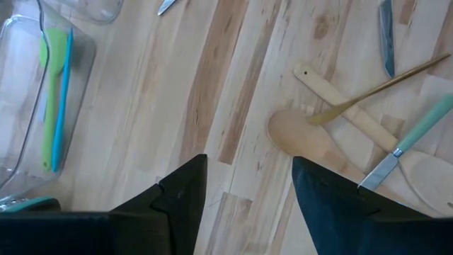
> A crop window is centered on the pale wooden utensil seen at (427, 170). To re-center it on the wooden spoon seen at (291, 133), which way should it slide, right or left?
left
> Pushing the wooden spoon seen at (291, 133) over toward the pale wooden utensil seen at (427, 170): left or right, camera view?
right
